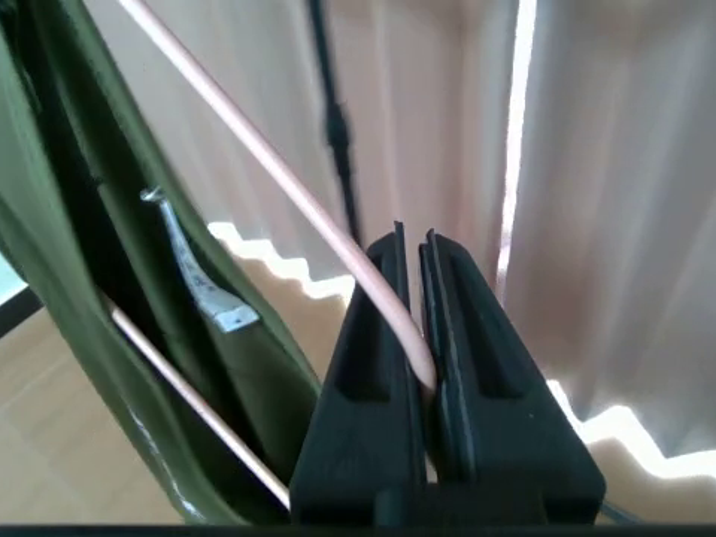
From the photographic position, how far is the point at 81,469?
1202mm

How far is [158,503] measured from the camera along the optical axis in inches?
44.17

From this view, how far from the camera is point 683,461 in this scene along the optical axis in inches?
36.02

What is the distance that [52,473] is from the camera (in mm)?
1208

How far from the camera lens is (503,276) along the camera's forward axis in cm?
92.8

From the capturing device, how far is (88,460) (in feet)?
3.980

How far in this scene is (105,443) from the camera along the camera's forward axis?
4.049 feet
